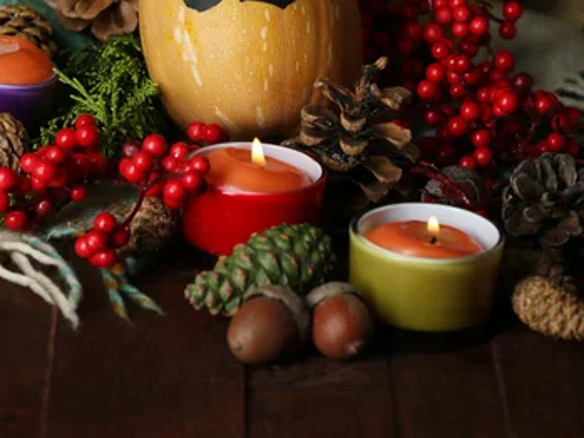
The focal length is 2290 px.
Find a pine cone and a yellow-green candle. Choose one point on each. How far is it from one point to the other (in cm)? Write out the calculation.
Pine cone: at (265, 268), depth ≈ 86.1 cm
Yellow-green candle: at (427, 275), depth ≈ 84.4 cm
Difference across the image ≈ 6.0 cm
Depth difference = 86.1 − 84.4 = 1.7 cm
Distance = √(difference across the image² + depth difference²) = √(6.0² + 1.7²) = 6.2 cm
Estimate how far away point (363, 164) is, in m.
0.938
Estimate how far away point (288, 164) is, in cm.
92.8
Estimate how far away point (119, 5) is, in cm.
107.5
